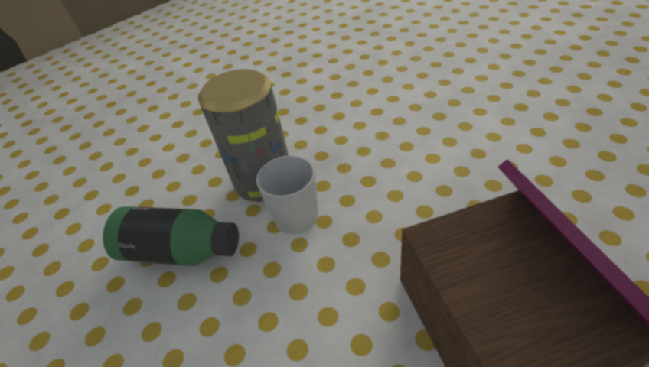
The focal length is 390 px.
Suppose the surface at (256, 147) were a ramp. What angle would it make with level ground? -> 90 deg.
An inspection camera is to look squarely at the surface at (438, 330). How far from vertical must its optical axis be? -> 90 deg.
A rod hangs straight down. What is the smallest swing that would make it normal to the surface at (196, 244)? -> 58 deg.
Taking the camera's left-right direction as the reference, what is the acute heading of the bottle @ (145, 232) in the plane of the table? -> 9 deg.
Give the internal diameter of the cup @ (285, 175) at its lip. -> 2.0 inches.
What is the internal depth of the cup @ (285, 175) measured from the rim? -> 2.2 inches.
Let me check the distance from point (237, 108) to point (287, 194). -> 4.3 inches.
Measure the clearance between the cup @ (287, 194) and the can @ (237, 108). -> 0.3 inches.
